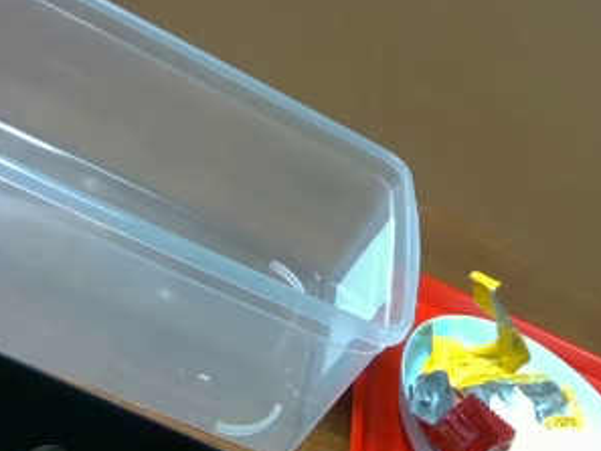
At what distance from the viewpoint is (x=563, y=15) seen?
535 millimetres

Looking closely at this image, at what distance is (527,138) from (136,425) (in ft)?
1.517

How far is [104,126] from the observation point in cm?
42.6

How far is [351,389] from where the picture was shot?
0.366 m

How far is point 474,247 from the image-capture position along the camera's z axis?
595mm

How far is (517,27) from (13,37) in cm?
37.9

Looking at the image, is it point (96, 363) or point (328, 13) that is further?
point (328, 13)

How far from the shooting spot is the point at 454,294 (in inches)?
18.61

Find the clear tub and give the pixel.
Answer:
(116, 227)

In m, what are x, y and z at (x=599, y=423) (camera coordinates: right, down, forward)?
(0.197, 0.131, 0.405)

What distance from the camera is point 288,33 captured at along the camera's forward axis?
0.576 meters

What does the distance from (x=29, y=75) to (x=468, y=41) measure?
341 mm

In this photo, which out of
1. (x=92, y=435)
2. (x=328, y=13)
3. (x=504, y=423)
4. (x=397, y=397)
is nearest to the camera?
(x=92, y=435)

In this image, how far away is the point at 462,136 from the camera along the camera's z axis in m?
0.595

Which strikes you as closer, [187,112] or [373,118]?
[187,112]

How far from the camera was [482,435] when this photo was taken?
0.309 metres

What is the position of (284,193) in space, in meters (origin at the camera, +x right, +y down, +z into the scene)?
(-0.008, -0.020, 0.423)

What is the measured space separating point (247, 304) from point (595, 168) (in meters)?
0.463
